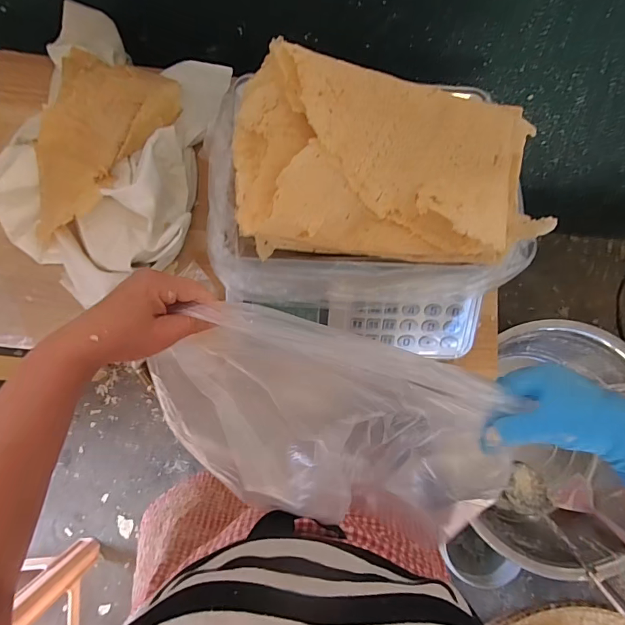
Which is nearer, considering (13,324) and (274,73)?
(274,73)

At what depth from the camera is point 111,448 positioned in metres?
1.239

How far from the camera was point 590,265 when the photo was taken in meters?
1.465

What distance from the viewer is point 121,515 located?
1.214 meters

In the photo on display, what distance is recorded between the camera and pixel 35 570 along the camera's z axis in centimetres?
103.9

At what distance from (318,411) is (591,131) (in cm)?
95.7

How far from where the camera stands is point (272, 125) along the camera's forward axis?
40.2 cm

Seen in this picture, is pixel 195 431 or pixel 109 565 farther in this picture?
pixel 109 565

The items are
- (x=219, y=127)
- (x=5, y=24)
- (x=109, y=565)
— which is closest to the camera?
(x=219, y=127)

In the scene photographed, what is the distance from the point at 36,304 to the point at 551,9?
0.878 metres

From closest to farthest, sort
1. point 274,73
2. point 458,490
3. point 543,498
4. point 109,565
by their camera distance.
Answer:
point 458,490 < point 274,73 < point 543,498 < point 109,565

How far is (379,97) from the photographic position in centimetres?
39.9

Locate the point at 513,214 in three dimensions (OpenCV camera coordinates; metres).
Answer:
(0.215, -0.105, 0.427)

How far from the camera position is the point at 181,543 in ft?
1.776

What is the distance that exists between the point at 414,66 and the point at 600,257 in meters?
1.184

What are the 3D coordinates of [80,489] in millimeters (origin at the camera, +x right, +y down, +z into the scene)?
(-718, 548, 1235)

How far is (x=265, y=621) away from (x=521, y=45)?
33.55 inches

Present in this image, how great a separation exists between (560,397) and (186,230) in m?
0.503

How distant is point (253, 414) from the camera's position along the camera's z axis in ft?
1.166

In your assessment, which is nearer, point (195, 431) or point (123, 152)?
point (195, 431)

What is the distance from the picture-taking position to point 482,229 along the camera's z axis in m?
0.363

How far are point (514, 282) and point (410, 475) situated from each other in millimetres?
1261

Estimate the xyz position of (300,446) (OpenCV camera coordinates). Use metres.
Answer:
(-0.011, 0.119, 0.353)
